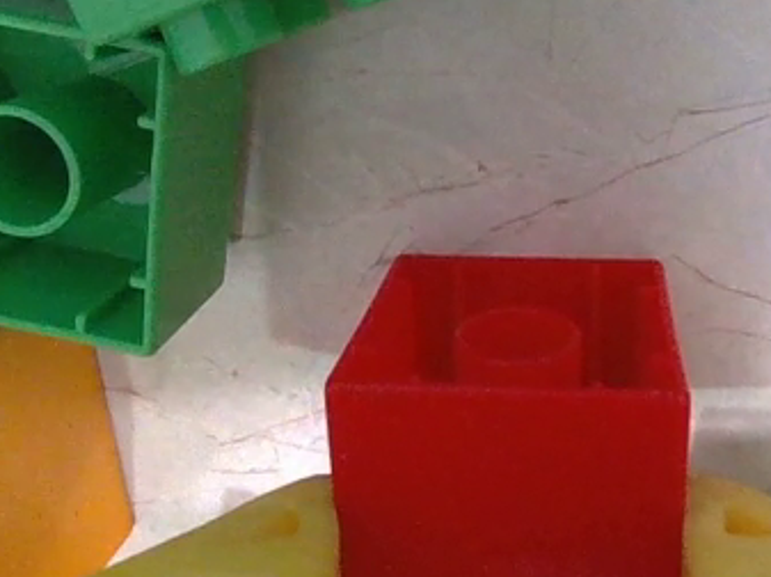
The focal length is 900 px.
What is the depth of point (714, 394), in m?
0.109
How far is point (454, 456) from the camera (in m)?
0.079
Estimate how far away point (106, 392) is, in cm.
11.7
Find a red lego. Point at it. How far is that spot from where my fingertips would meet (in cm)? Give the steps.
Where the fingertips would meet: at (511, 533), depth ≈ 9.3 cm
Red lego: at (509, 397), depth ≈ 7.7 cm
Forward = object depth - fingertip depth = 7.7 - 9.3 = -1.6 cm
Right of the fingertips ≈ 0.0 cm
Down from the fingertips ≈ -1.8 cm
Straight-line distance = √(forward² + right² + down²) = √((-1.6)² + 0.0² + (-1.8)²) = 2.4 cm
